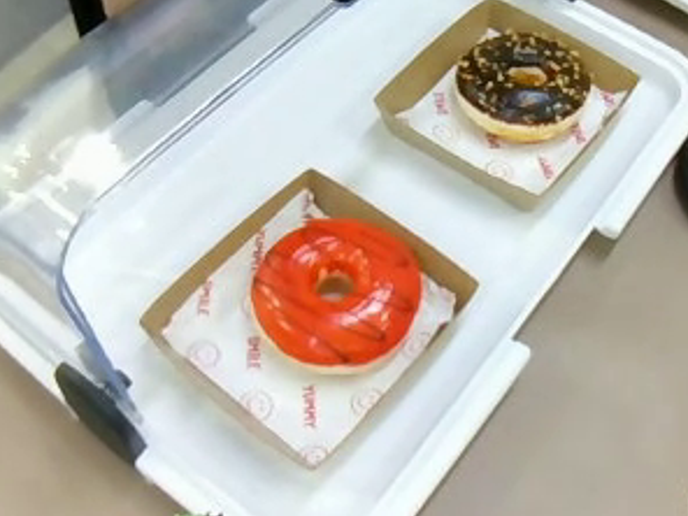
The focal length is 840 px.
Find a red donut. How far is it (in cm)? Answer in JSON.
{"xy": [338, 289], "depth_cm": 46.6}
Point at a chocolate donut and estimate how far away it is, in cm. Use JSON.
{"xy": [519, 82], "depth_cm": 56.3}
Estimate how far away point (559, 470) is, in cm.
45.3
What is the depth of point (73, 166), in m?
0.338
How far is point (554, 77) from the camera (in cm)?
56.7
